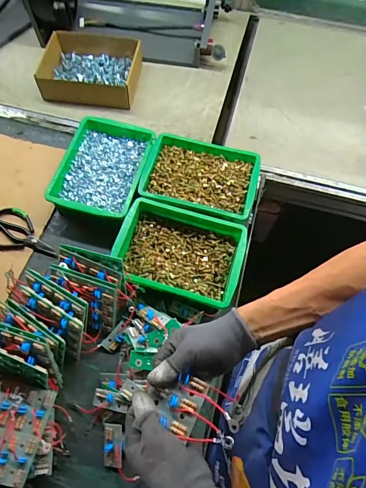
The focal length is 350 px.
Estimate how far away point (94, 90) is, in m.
0.91
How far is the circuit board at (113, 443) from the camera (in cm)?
58.1
